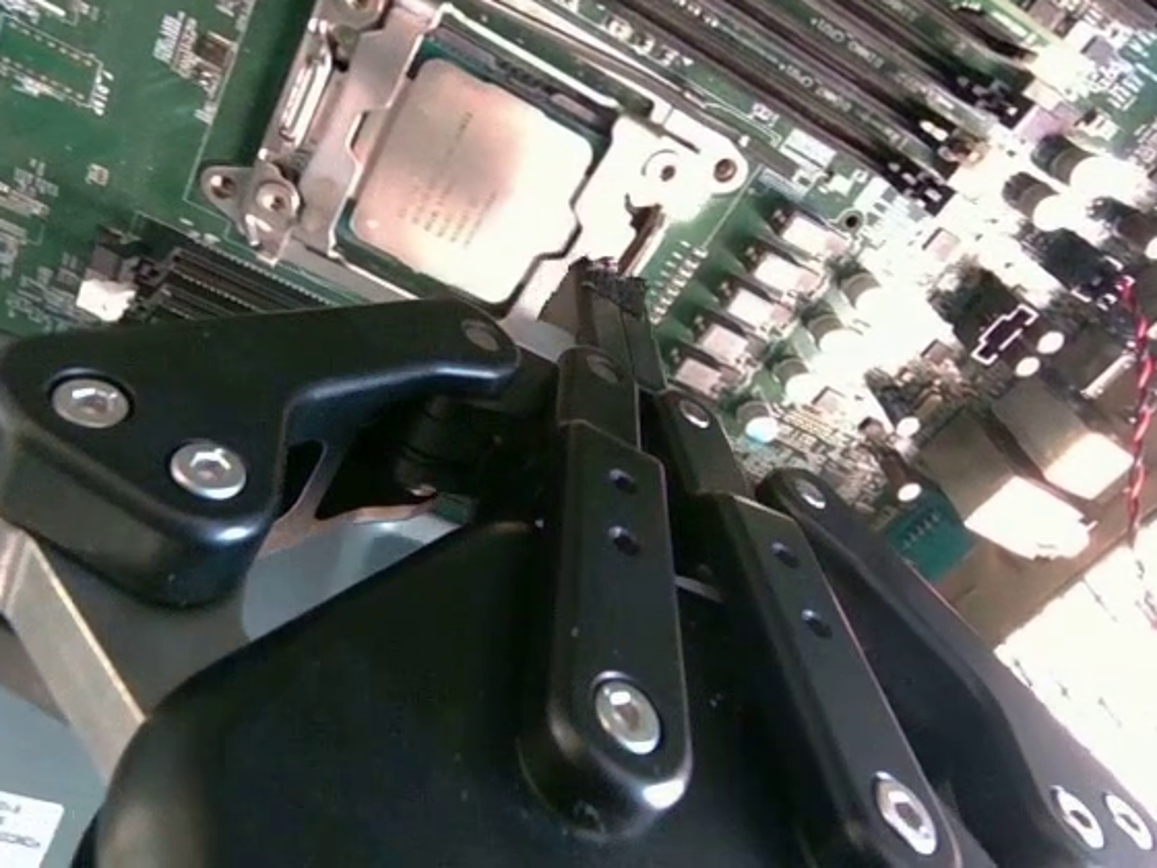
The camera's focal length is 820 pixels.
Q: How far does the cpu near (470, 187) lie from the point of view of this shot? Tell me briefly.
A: Looks like 17.0 centimetres.
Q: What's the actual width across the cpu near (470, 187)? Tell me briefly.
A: Looks like 4.5 centimetres.
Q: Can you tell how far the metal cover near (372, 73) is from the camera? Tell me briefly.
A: I'd say 15.9 centimetres.
